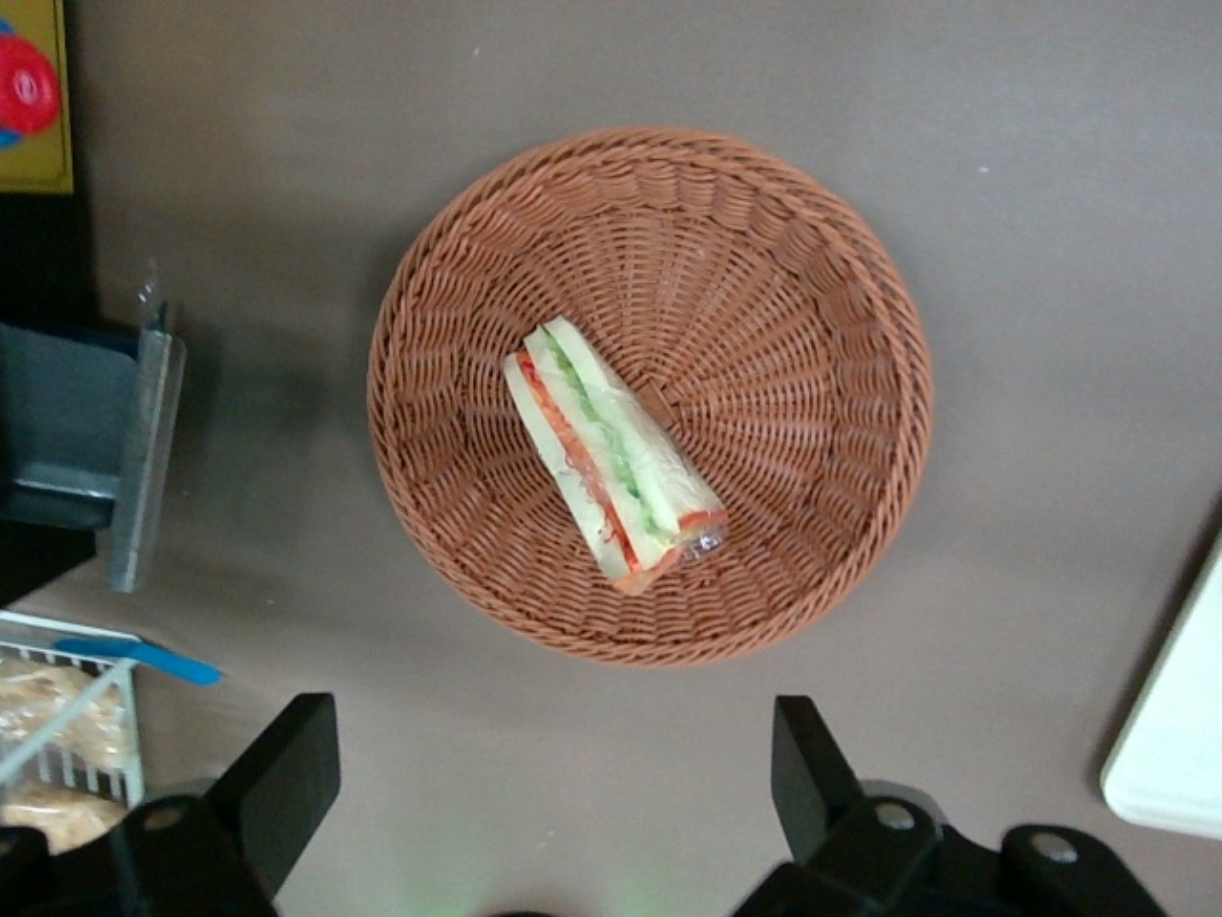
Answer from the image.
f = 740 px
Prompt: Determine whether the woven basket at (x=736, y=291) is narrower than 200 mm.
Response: no

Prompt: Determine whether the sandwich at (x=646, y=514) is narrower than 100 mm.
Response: yes

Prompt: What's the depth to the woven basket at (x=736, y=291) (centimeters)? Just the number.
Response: 39.5

